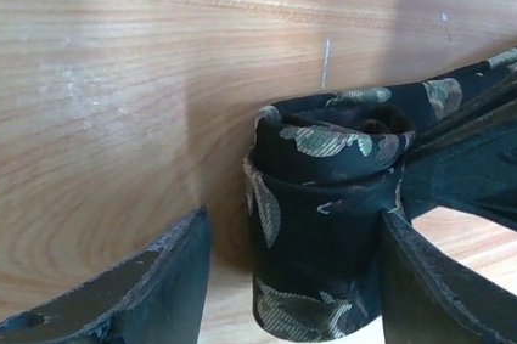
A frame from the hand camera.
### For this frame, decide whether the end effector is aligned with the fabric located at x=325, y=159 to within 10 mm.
No

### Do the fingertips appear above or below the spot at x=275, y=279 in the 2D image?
Above

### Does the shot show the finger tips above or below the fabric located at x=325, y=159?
Below

